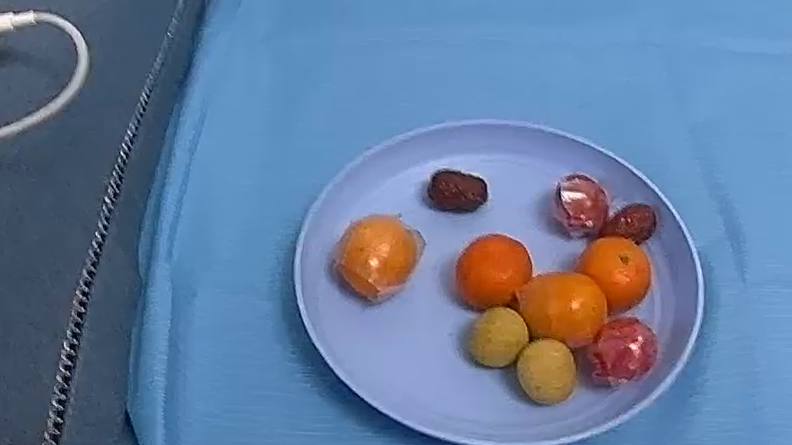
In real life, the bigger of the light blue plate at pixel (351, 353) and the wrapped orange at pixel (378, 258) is the light blue plate.
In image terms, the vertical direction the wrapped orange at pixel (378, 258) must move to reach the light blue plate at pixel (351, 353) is down.
